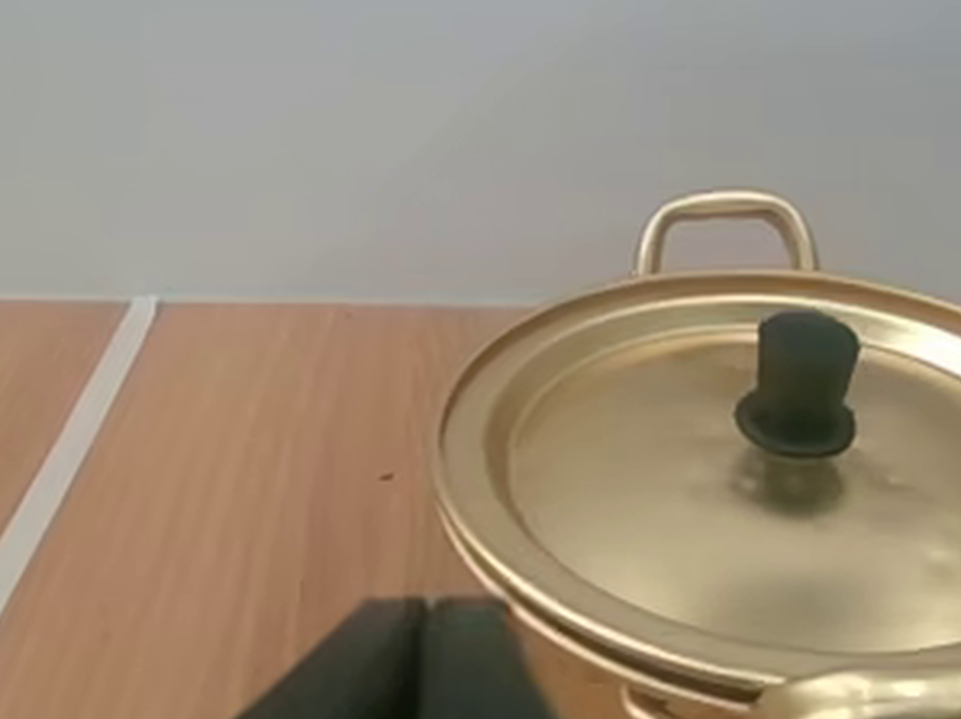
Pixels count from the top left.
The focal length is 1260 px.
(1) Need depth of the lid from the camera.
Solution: 270 mm
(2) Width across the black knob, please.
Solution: 21 mm
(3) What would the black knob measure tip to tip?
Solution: 34 mm
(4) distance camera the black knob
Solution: 278 mm
